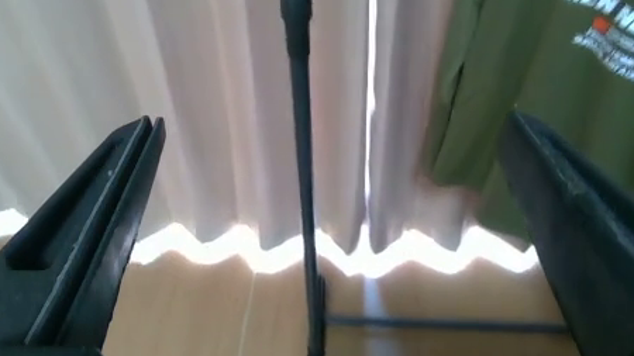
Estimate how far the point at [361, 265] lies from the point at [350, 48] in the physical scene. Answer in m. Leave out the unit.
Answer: 0.549
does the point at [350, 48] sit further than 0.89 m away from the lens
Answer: no
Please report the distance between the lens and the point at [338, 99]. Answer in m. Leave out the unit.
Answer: 0.734
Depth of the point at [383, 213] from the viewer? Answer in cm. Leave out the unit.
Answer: 91.6
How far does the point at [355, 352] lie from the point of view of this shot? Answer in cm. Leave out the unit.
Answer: 96.4
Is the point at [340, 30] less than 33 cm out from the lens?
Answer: no
